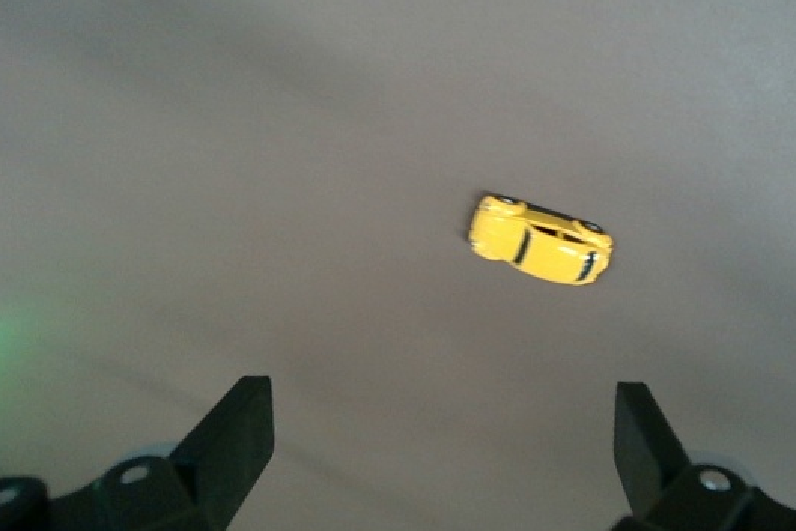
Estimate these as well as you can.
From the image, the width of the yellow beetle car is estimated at 0.05 m.
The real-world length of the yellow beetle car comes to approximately 0.11 m.
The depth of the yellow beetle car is 0.42 m.
